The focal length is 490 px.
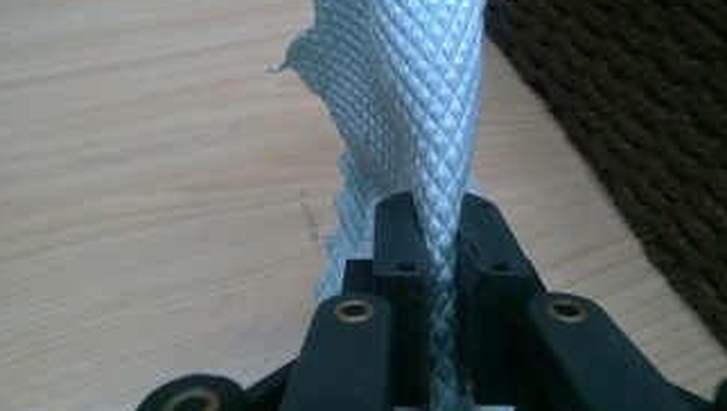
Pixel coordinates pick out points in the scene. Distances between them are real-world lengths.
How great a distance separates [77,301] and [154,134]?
95 millimetres

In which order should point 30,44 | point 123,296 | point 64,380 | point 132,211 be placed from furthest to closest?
point 30,44
point 132,211
point 123,296
point 64,380

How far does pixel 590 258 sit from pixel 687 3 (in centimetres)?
11.1

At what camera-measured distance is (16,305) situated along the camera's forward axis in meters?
0.201

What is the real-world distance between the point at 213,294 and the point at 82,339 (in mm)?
51

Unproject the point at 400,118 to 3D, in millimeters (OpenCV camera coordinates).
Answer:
(8, -18, 100)

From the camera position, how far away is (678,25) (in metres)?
0.185

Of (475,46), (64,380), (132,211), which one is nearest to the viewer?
(475,46)

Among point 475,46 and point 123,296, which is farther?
point 123,296

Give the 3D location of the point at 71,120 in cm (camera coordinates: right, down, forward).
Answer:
(-15.4, -4.5, 26.2)

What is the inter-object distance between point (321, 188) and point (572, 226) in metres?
0.122

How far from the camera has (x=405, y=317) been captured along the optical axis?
0.078 metres

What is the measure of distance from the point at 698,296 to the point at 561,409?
0.187 metres

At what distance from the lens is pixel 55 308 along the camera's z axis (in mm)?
201

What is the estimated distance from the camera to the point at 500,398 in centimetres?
8.0

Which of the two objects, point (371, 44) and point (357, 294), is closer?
point (357, 294)

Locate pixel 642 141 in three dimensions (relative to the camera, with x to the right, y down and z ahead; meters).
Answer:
(0.125, -0.029, 0.214)

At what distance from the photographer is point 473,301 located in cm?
7.9

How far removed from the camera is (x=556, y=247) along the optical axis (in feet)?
0.736

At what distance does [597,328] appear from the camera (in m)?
0.065

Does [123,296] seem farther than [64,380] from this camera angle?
Yes

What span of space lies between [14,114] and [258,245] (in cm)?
15.8

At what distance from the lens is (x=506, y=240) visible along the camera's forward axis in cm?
8.5
